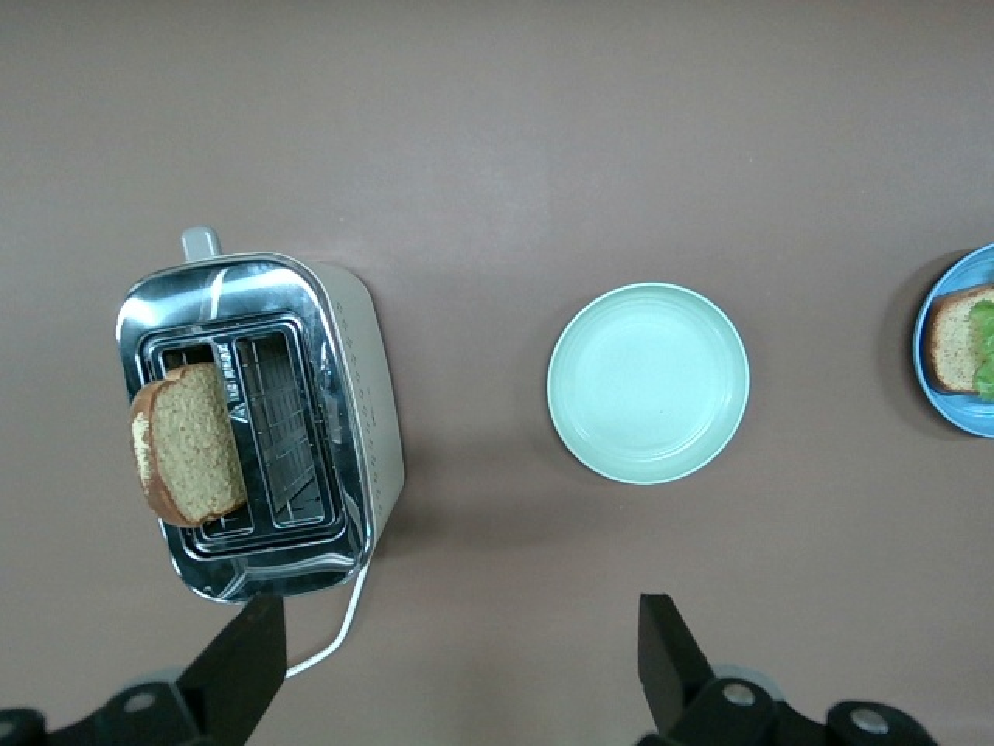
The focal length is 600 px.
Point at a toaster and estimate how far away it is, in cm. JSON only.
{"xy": [288, 330], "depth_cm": 41.2}
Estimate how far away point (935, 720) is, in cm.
66.6
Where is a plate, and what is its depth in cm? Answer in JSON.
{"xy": [646, 389], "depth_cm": 60.5}
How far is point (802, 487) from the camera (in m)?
0.626
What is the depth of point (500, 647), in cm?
64.5
